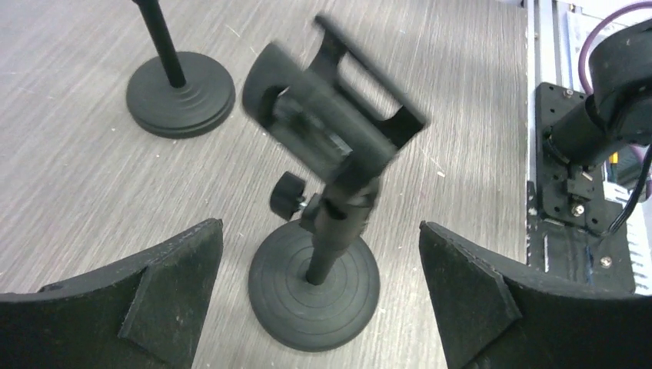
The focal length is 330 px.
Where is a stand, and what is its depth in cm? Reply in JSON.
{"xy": [180, 103], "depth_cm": 33.9}
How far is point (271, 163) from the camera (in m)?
0.340
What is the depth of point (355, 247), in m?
0.301
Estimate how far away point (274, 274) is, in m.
0.278
